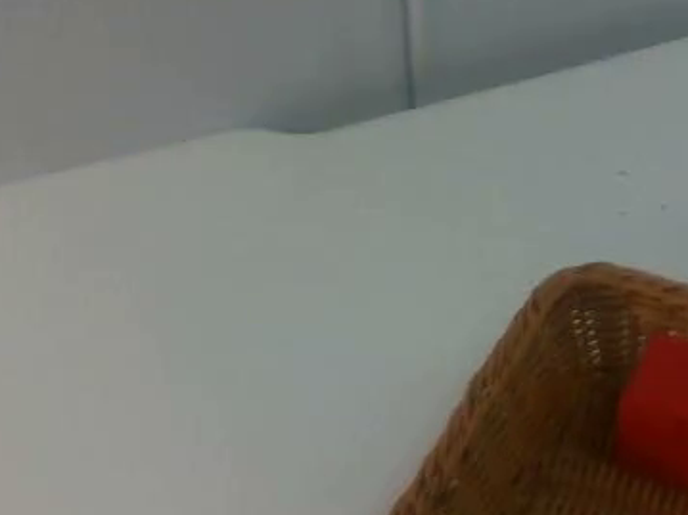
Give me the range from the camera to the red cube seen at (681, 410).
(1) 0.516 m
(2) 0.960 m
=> (1) 0.516 m
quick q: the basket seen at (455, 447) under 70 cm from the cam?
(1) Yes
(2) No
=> (1) Yes
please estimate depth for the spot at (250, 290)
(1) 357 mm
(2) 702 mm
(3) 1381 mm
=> (2) 702 mm
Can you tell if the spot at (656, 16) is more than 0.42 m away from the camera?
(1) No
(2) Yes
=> (2) Yes
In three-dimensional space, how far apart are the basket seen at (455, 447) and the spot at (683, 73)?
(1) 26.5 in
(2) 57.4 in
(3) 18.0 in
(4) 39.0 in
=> (3) 18.0 in
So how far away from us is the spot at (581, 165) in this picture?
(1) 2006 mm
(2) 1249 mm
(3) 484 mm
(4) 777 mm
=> (4) 777 mm
